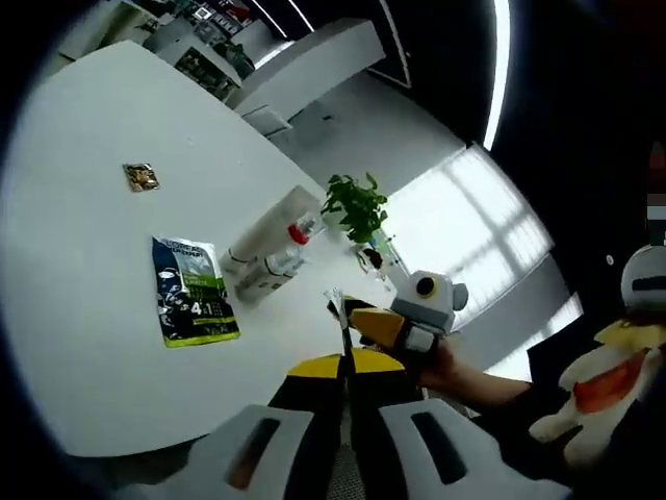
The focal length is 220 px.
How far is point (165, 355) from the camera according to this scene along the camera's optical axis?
0.528ft

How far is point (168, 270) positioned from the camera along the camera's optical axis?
0.222m

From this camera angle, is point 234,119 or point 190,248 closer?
point 190,248

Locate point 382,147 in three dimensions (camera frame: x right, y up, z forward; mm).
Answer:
(616, 1402, 2770)

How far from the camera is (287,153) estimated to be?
3.286 m

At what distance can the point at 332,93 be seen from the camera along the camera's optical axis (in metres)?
3.210

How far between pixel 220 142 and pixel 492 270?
2693 millimetres

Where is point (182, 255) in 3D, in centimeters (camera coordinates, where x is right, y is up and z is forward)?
(-22.3, -1.0, 25.9)

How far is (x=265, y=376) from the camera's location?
0.880 feet

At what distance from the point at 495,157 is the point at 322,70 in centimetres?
257.9

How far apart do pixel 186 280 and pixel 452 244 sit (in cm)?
257.2

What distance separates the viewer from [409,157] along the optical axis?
2629 millimetres

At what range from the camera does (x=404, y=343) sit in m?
0.174

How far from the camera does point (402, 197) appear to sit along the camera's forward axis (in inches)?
102.29

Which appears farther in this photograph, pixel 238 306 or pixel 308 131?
pixel 308 131

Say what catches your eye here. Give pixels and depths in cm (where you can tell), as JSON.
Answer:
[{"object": "potted plant", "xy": [353, 206], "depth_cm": 103.4}, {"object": "thin white sachet", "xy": [338, 309]}, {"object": "round white table", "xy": [94, 250]}]

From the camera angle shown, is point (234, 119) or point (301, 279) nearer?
point (301, 279)

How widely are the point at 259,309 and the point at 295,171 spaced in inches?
43.58
